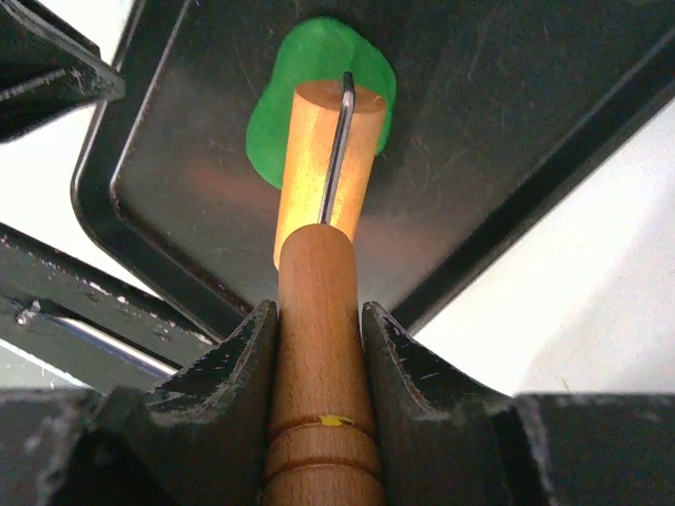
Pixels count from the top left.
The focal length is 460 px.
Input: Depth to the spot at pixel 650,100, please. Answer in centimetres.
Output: ~20.2 cm
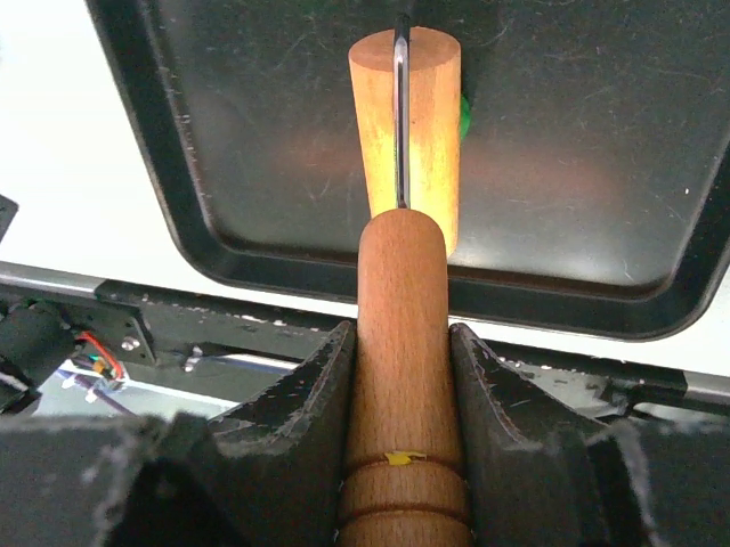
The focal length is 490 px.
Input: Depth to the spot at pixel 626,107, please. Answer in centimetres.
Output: ~23.5 cm
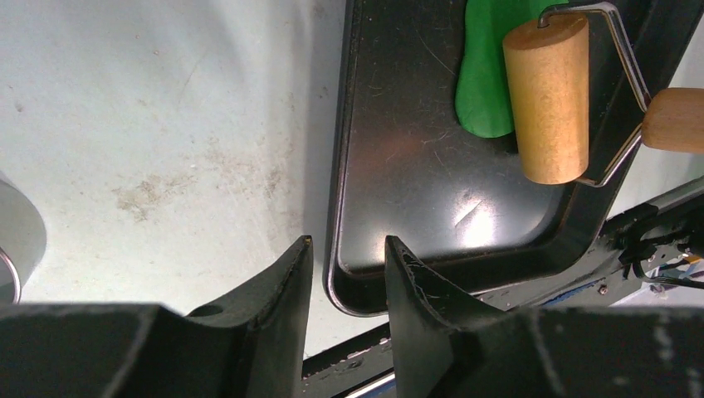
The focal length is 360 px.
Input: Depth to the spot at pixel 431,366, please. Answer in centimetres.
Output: ~6.6 cm
